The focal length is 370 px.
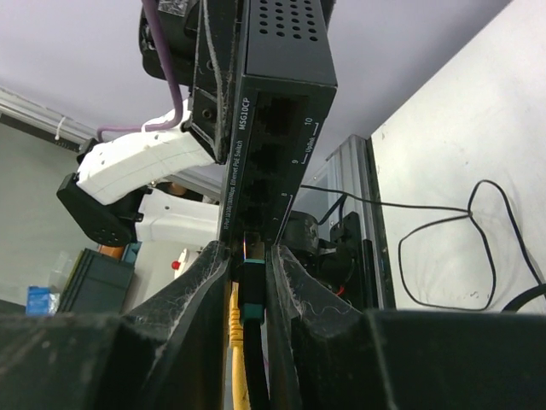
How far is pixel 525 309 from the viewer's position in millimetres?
350

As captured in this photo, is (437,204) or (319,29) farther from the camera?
(437,204)

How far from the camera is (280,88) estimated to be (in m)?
0.10

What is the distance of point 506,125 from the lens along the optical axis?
445mm

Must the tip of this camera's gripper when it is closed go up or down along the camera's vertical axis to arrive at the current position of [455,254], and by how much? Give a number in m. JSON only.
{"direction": "down", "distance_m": 0.039}

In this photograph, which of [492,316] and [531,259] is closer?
[492,316]

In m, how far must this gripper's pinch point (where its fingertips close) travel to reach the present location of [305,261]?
0.41

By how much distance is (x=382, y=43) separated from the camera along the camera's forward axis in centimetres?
60.5

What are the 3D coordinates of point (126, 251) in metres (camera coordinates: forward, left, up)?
(2.506, 1.010, -0.320)

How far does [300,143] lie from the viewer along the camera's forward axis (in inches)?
4.48

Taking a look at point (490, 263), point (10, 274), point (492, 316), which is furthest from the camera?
point (10, 274)

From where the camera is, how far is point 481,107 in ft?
1.60

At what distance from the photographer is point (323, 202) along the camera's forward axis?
2.490 ft

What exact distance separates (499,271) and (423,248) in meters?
0.11

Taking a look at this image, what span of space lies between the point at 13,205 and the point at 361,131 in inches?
97.04

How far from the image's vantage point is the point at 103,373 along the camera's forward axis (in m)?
0.03

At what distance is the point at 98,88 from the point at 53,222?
81.56 inches

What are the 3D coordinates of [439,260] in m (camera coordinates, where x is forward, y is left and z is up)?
(0.457, -0.202, -0.068)

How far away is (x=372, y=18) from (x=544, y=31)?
22.6 centimetres

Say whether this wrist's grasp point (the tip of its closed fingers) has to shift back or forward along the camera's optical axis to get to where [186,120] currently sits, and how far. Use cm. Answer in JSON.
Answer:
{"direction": "forward", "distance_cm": 21.6}

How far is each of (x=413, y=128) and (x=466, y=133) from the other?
110 mm

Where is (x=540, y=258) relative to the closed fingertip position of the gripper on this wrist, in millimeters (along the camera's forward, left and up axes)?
(206, -260, -32)

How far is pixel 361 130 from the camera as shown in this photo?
0.74m

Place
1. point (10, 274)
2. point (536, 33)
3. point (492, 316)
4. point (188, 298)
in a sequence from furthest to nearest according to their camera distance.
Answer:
point (10, 274) > point (536, 33) > point (188, 298) > point (492, 316)

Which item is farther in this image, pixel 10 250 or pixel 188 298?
pixel 10 250

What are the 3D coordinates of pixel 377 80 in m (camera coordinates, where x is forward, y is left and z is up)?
(0.657, -0.183, 0.218)

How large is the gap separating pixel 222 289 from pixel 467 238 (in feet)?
1.35
